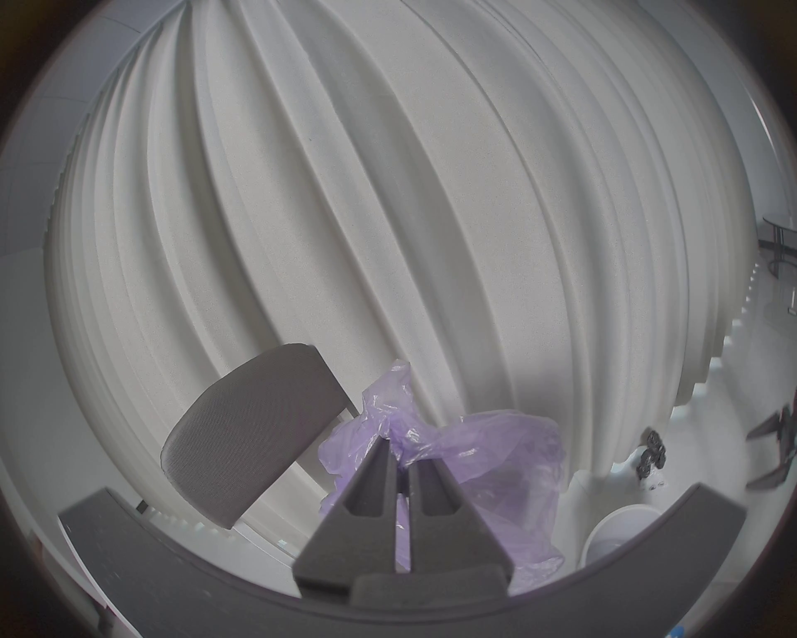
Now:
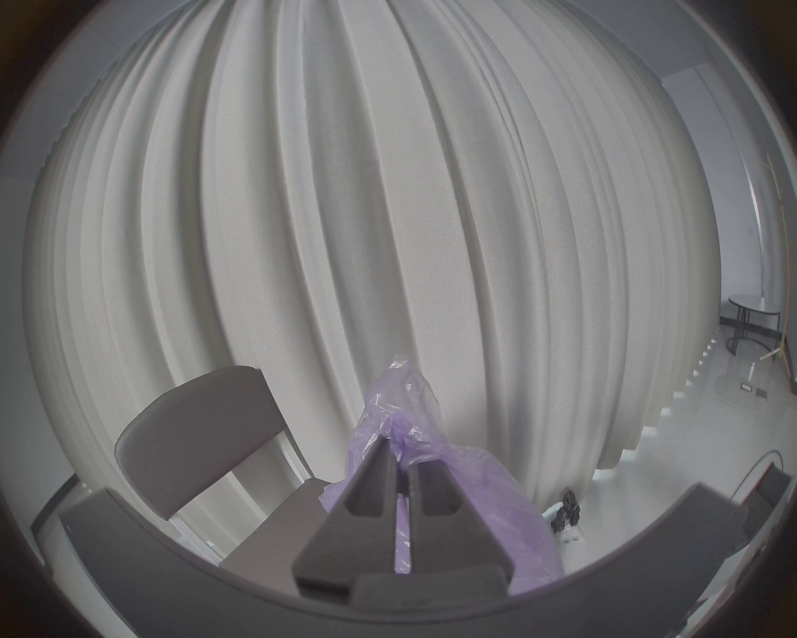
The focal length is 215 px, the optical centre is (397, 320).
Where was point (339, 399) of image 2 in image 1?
[403, 363]
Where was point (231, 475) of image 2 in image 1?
[295, 465]
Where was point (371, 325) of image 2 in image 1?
[434, 260]
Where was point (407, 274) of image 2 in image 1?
[459, 204]
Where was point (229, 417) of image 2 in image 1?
[285, 401]
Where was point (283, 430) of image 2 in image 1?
[346, 407]
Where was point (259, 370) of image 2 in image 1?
[312, 346]
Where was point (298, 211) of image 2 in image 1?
[323, 166]
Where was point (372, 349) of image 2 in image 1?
[440, 289]
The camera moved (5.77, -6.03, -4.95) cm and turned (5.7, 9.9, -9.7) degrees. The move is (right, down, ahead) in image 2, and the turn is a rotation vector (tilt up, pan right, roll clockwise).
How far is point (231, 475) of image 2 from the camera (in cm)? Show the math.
Same point in image 1: (295, 465)
Lens distortion: too large to triangulate
Estimated depth ≈ 41.3 cm
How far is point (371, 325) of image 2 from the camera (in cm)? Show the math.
Same point in image 1: (434, 260)
Lens distortion: small
Without the rotation = (434, 260) rotated by (-5.7, -9.9, 9.7) degrees = (404, 287)
Parallax in y = 287 - 325 = -38 px
Pixels from centre = 287 - 320 = -33 px
Depth = (focal length × move down - pixels from centre × move ahead) / parallax = (215 × (-6.03) - (-33) × (-4.95)) / (-38) = (-1296.45 - 163.35) / (-38) = -1459.8 / (-38) = 38.4 cm
